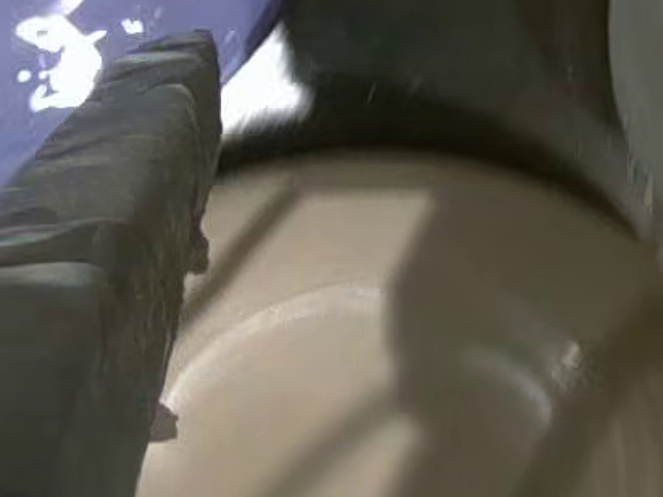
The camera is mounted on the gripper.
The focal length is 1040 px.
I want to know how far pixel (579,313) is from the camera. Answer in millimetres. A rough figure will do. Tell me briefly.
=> Around 252 mm.
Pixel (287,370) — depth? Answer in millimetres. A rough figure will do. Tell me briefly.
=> 259 mm or so.
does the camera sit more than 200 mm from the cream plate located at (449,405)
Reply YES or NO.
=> YES
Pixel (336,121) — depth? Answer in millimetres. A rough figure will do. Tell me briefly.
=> Approximately 240 mm.
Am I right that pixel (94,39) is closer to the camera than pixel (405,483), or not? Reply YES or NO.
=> YES
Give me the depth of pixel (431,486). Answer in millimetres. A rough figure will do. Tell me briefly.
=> 270 mm.
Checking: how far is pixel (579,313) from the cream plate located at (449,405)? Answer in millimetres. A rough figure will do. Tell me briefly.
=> Just about 40 mm.
